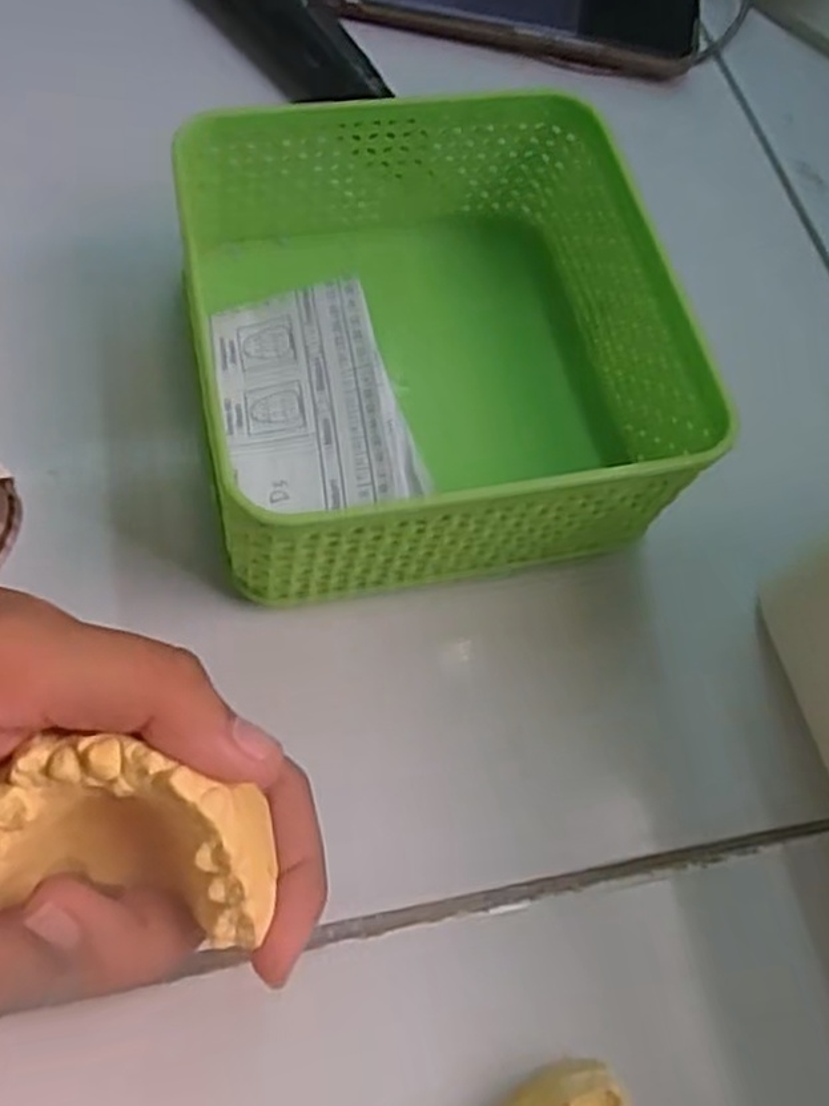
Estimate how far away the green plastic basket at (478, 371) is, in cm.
26.8
